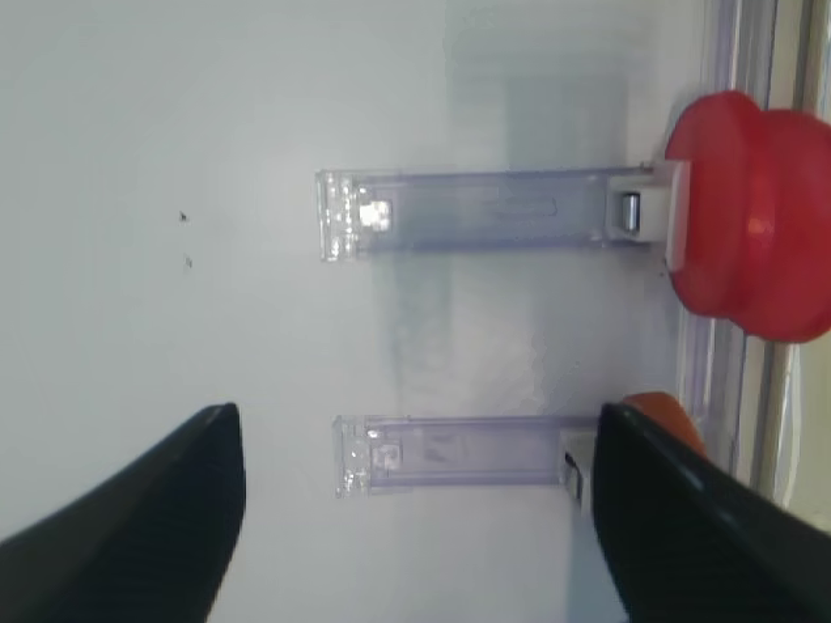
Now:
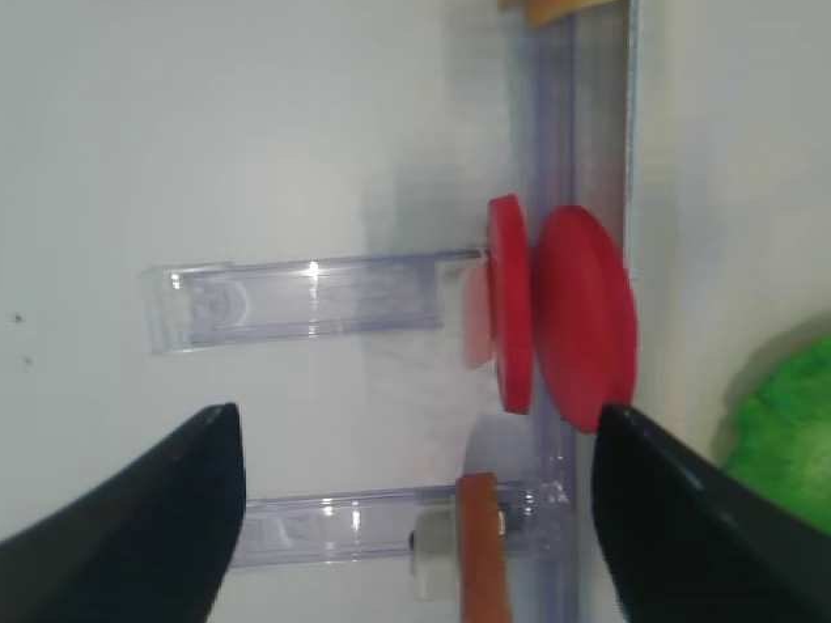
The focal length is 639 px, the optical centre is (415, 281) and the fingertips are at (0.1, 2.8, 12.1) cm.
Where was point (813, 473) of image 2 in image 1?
out of view
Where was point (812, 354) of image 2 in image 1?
out of view
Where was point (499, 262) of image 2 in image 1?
[729, 160]
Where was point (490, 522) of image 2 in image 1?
[689, 429]
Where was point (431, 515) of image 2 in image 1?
[577, 440]
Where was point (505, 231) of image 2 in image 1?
[743, 125]
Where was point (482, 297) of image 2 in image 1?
[686, 202]
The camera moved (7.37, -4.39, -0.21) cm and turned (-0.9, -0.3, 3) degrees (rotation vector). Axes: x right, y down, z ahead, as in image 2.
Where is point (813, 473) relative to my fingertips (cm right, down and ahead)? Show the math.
Match in image 1: out of view, so can't triangulate
Estimated depth ≈ 27.4 cm
Right of the camera ≈ 16.9 cm
Down from the camera ≈ 8.1 cm
Offset = (right, down, depth) − fingertips = (16.9, 8.1, 27.4) − (0.1, 2.8, 12.1) = (16.8, 5.3, 15.3) cm
Between the fingers? no
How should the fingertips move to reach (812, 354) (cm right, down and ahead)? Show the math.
Match in image 1: out of view, so can't triangulate
Estimated depth ≈ 26.0 cm
Right of the camera ≈ 15.9 cm
Down from the camera ≈ 2.9 cm
Offset = (right, down, depth) − fingertips = (15.9, 2.9, 26.0) − (0.1, 2.8, 12.1) = (15.8, 0.1, 13.9) cm
Between the fingers? no
